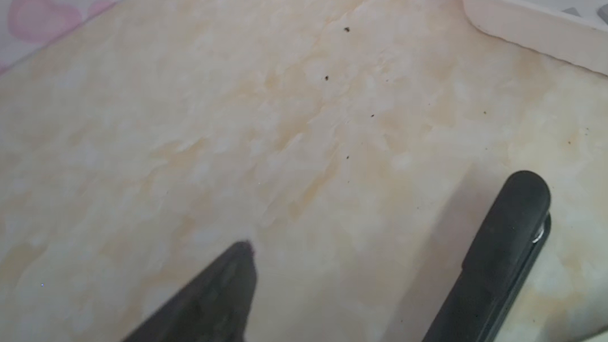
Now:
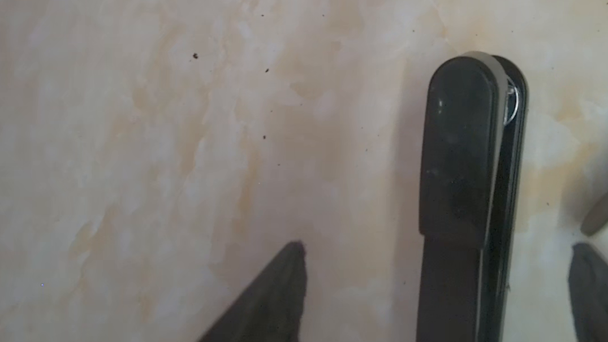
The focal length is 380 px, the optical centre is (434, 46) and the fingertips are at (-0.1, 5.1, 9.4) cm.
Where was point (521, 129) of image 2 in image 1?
[536, 254]
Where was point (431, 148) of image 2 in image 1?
[495, 213]
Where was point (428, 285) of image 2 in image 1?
[449, 307]
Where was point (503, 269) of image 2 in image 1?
[491, 338]
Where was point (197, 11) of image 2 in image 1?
[343, 52]
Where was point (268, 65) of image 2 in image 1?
[375, 113]
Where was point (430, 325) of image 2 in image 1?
[437, 338]
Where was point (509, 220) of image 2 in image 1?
[505, 311]
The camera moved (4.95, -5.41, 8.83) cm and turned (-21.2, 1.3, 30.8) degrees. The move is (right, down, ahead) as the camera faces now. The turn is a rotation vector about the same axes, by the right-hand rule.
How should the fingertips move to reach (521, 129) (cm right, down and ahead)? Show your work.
Match in image 1: (536, 254)
Lens distortion: small, but non-square pixels can throw off triangulation
Depth by eye ≈ 18.0 cm
Right of the camera ≈ 4.1 cm
Down from the camera ≈ 3.7 cm
From the fingertips = (right, down, depth) - fingertips = (4.1, 3.7, 18.0) - (-0.1, 5.1, 9.4) = (4.2, -1.4, 8.6) cm
Between the fingers? no
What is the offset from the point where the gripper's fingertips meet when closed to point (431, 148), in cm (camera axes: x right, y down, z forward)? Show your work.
Match in image 1: (495, 213)
Lens distortion: small
Without the rotation = (495, 213) rotated by (21.2, -1.3, -30.8) degrees = (518, 21)
Disparity in y = 21 - 148 = -127 px
Pixels from centre = 21 - 46 = -25 px
Depth = (focal length * move down - pixels from centre * move ahead) / disparity = (380 * (-5.41) - (-25) * 8.83) / (-127) = (-2055.8 - (-220.75)) / (-127) = -1835.05 / (-127) = 14.4 cm
Right of the camera ≈ -0.1 cm
Down from the camera ≈ 3.6 cm
From the fingertips = (right, down, depth) - fingertips = (-0.1, 3.6, 14.4) - (-0.1, 5.1, 9.4) = (0.0, -1.5, 5.0) cm
Between the fingers? no
